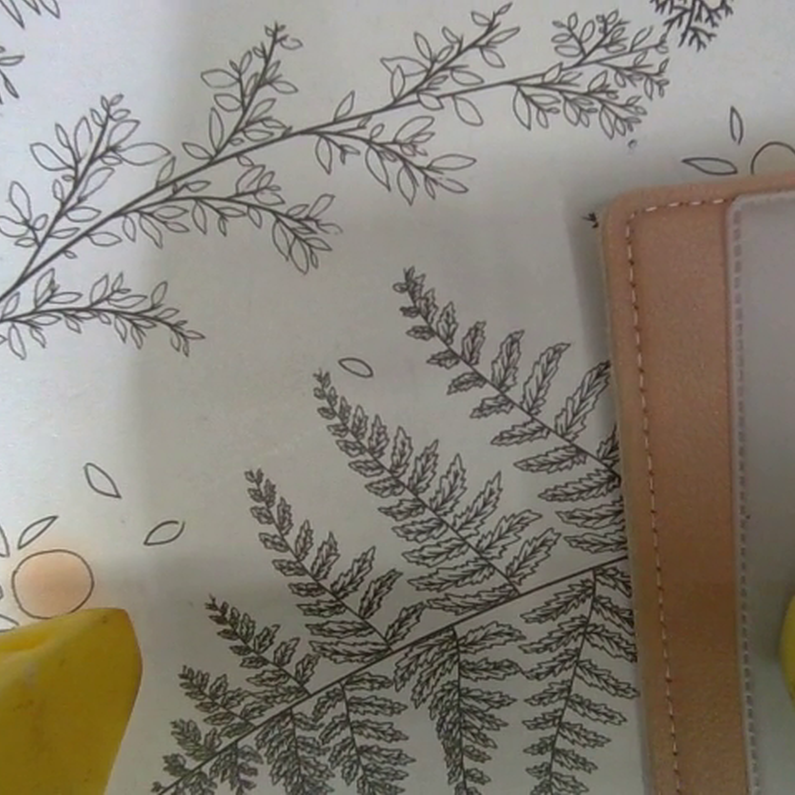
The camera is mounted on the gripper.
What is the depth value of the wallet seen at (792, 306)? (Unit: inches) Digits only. 3.7
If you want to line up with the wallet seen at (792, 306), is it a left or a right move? right
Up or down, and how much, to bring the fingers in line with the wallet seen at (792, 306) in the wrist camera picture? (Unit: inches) 1.7 up
